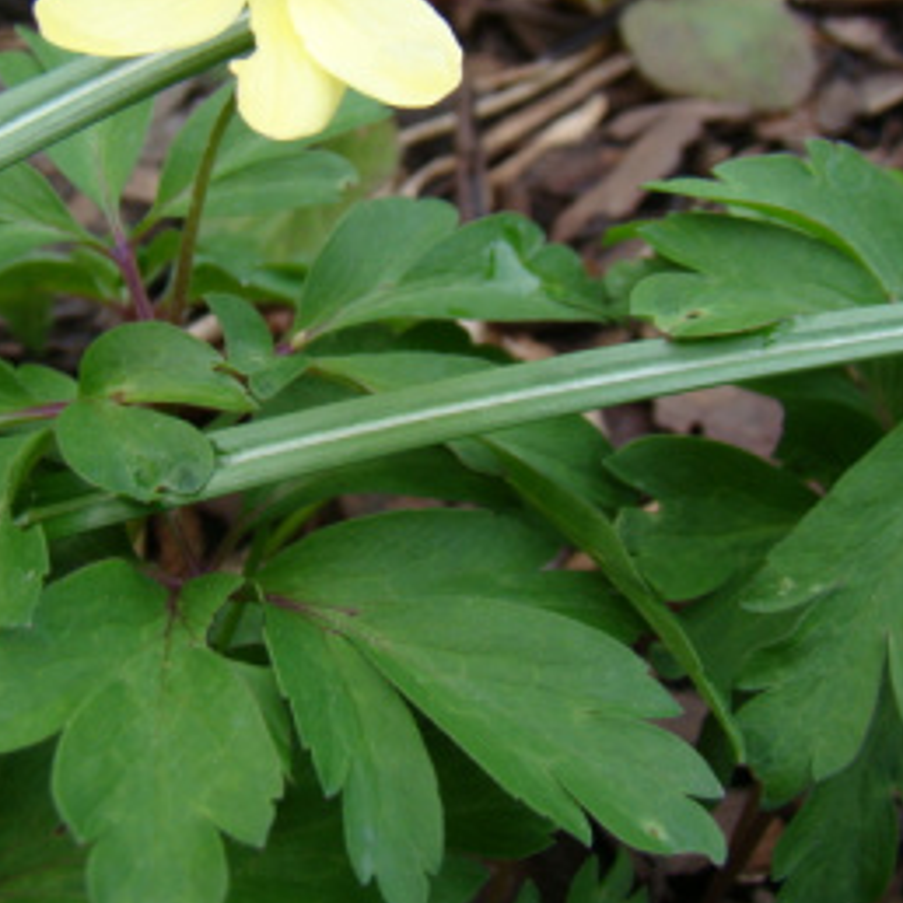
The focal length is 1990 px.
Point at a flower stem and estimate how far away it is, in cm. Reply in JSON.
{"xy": [197, 215], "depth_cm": 14.4}
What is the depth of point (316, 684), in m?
0.127
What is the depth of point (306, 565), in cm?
13.5
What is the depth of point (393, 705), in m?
0.127
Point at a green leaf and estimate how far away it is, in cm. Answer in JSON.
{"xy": [502, 673], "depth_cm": 12.7}
